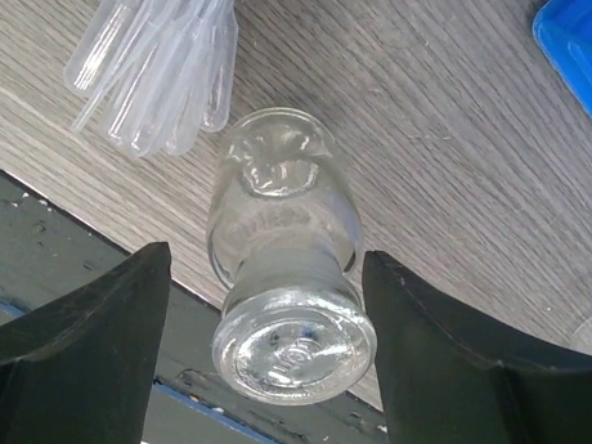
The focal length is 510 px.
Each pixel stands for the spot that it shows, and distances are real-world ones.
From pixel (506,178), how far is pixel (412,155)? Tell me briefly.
Straight-line distance, pixel (506,178) to pixel (412,155): 4.1 centimetres.
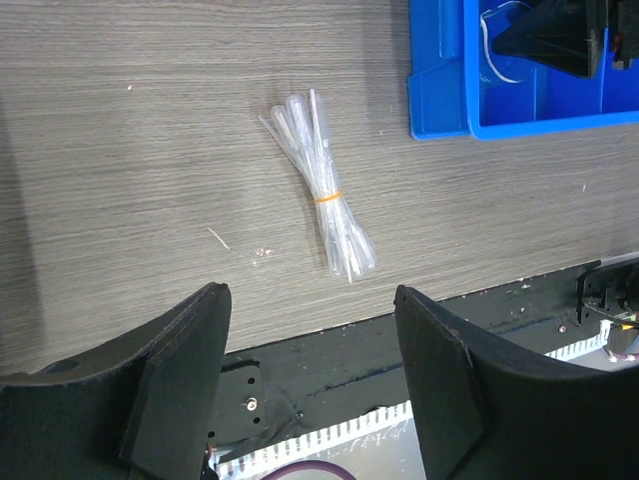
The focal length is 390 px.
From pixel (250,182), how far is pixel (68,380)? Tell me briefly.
Straight-line distance, pixel (250,182) to pixel (68,380): 26.8 centimetres.
